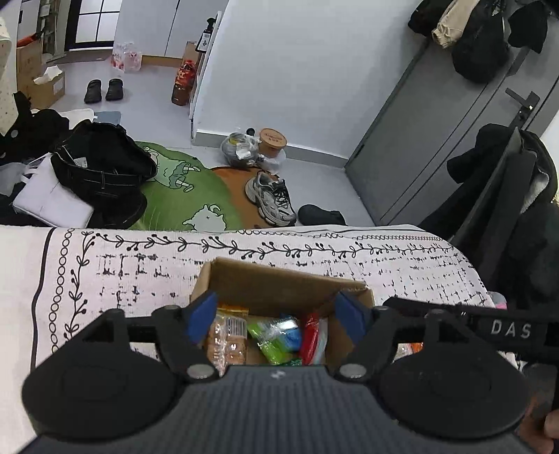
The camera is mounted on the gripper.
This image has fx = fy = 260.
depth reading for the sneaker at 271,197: 100.6 cm
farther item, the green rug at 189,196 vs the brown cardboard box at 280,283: the green rug
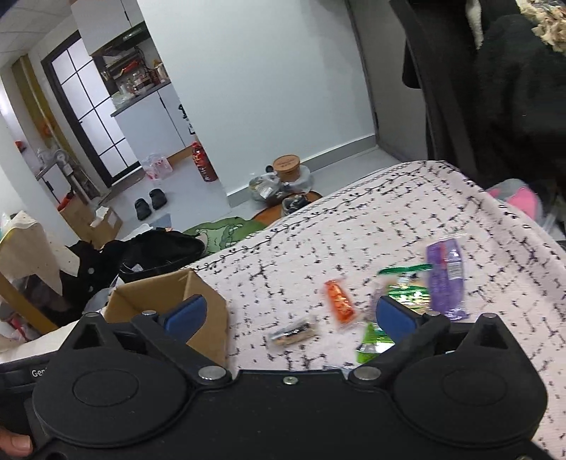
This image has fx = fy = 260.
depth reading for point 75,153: 221.5 cm
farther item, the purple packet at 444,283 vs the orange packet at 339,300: the orange packet
